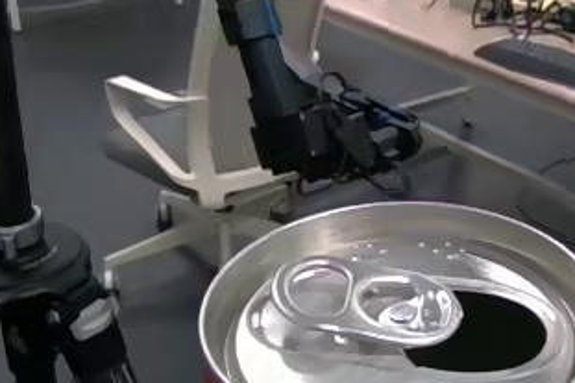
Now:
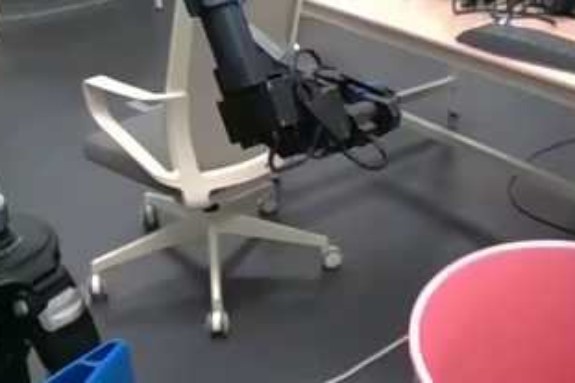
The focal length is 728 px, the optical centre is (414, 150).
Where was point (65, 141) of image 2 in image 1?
[82, 134]
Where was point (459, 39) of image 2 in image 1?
[477, 54]
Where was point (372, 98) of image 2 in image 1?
[396, 124]
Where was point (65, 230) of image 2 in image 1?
[80, 223]
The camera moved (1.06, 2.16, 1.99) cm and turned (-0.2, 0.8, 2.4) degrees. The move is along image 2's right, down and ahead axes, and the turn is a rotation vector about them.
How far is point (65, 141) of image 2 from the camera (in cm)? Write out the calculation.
In image 1: (82, 134)
Lens distortion: small
Without the rotation = (82, 134) rotated by (0.2, -0.8, -2.4) degrees = (69, 146)
Parallax in y = 146 − 141 = 5 px, too small to triangulate
Depth by eye ≈ 298.7 cm
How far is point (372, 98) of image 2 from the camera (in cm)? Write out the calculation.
In image 1: (396, 124)
Lens distortion: small
Without the rotation = (396, 124) rotated by (0.2, -0.8, -2.4) degrees = (385, 122)
Parallax in y = 122 − 98 = 24 px
Pixels from centre = 122 − 150 = -28 px
Depth = (focal length × move down − pixels from centre × move ahead) ÷ parallax = (728 × 2.16 − (-28) × 1.99) ÷ 24 = (1572.48 − (-55.72)) ÷ 24 = 1628.2 ÷ 24 = 67.8 cm
